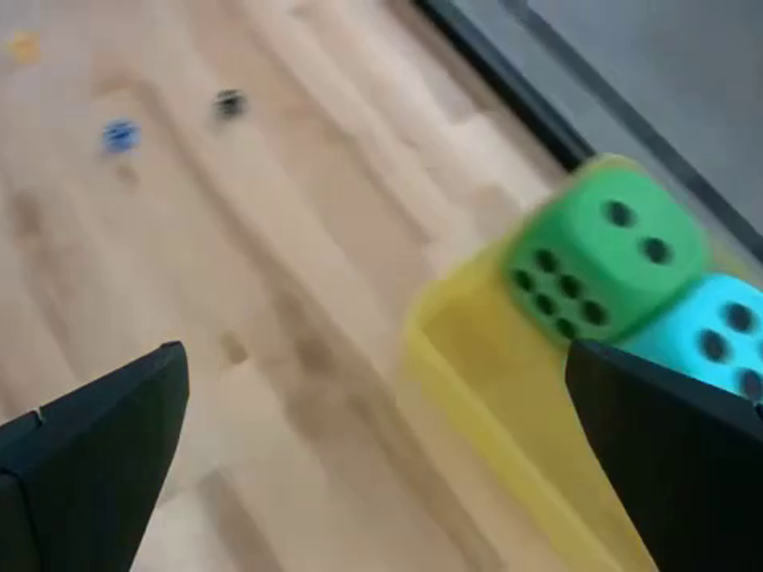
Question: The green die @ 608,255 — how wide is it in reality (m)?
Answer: The green die @ 608,255: about 0.103 metres.

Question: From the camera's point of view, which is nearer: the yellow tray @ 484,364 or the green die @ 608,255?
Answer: The green die is nearer.

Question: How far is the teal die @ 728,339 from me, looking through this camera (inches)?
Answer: Roughly 10.2 inches from the viewpoint.

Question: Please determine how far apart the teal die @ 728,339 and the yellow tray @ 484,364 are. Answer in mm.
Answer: They're about 127 millimetres apart.

